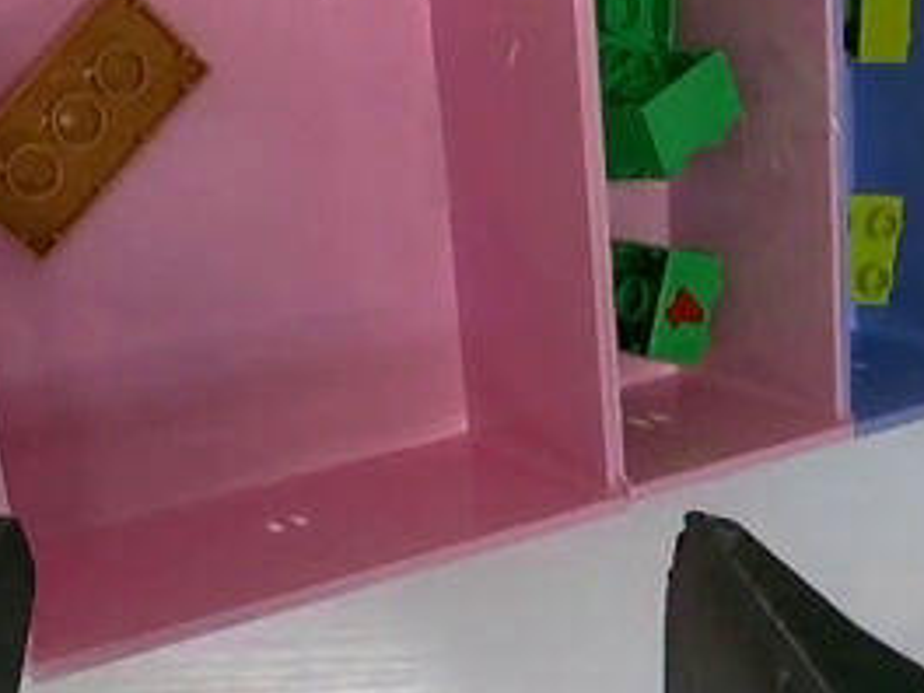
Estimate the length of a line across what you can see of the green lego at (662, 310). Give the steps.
Real size: about 3.1 cm
Endpoints: (656, 359), (670, 248)
Size in pixels = sqrt((670 - 656)^2 + (359 - 248)^2) = 112 px
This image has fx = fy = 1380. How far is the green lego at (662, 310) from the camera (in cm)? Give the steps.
Distance from the camera = focal length * real size / size in pixels = 1380 * 3.1 / 112 = 38.2 cm
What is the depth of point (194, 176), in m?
0.35
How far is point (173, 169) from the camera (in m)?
0.35
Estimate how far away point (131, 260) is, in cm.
34.8
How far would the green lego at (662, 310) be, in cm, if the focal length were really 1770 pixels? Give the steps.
Distance from the camera = focal length * real size / size in pixels = 1770 * 3.1 / 112 = 49.0 cm
